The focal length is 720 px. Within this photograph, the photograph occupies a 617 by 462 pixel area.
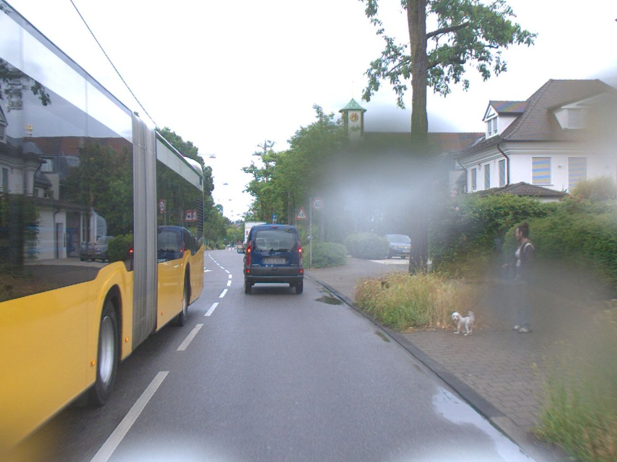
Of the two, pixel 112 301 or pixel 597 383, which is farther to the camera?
pixel 112 301

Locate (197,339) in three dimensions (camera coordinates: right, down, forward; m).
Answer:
(-1.67, 1.55, 10.91)

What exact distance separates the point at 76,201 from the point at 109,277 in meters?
0.69

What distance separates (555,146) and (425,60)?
1047 inches

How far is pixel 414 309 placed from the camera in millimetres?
11767

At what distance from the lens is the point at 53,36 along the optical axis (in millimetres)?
5553

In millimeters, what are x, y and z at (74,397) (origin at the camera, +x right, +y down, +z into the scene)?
(-1698, 1150, 5243)

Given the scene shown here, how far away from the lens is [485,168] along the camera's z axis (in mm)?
43512

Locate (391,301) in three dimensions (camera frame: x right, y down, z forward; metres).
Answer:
(1.45, 1.19, 12.70)

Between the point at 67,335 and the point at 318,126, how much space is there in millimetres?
32242

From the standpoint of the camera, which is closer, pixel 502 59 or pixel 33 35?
pixel 33 35

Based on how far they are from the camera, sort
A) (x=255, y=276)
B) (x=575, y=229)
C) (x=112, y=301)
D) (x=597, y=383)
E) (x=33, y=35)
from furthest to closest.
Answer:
(x=255, y=276)
(x=575, y=229)
(x=112, y=301)
(x=597, y=383)
(x=33, y=35)

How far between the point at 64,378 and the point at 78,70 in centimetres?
217

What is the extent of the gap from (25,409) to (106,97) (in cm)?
300

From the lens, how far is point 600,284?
42.8 feet

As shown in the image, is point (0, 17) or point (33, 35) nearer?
point (0, 17)

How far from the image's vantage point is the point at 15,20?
4117mm

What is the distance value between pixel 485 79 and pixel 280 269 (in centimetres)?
685

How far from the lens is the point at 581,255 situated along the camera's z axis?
13663mm

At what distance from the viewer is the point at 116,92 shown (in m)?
6.80

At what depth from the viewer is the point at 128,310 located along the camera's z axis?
716cm

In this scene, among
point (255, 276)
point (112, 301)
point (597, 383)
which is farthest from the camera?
point (255, 276)

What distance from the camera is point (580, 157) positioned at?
39.3 metres
